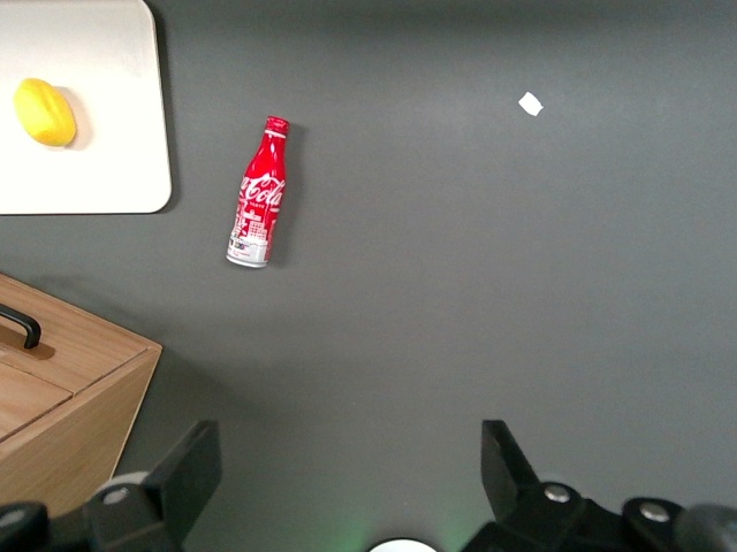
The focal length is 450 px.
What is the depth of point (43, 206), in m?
0.597
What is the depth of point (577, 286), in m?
0.607
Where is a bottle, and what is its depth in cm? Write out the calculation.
Location: (265, 177)
Edge pixels: (245, 266), (277, 117)
Apparent span = √((277 − 245)² + (266 − 117)²) = 152 px
True span ≈ 18.7 cm
Depth = focal length × true span / apparent span = 450 × 18.7 / 152 = 55.4 cm
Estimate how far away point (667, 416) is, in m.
0.643
